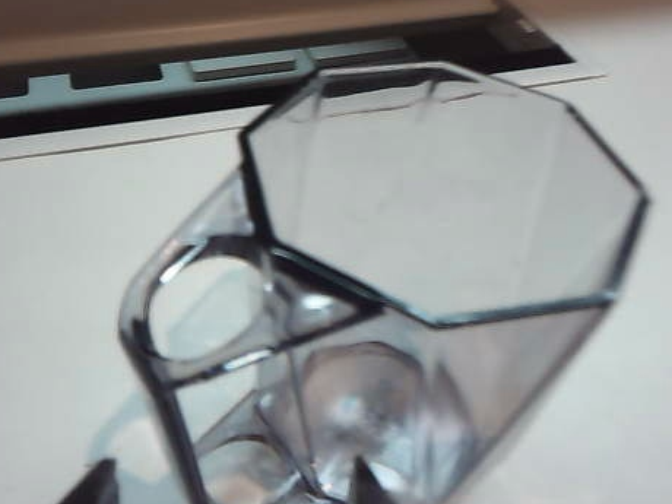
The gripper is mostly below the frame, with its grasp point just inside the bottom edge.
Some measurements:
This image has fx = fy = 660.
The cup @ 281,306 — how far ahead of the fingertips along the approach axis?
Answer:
About 0.026m, forward only.
